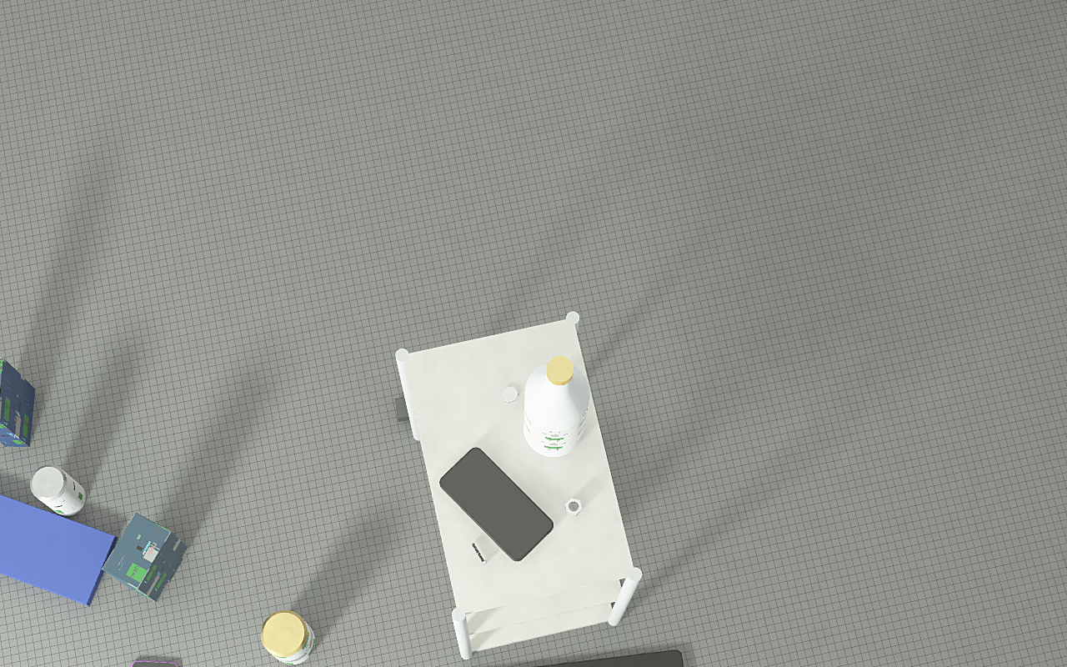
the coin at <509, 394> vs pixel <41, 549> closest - The coin at <509, 394>.
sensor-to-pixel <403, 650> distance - 2.8 metres.
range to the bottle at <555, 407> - 2.2 metres.
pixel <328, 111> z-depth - 3.0 metres.
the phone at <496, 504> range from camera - 2.4 metres.
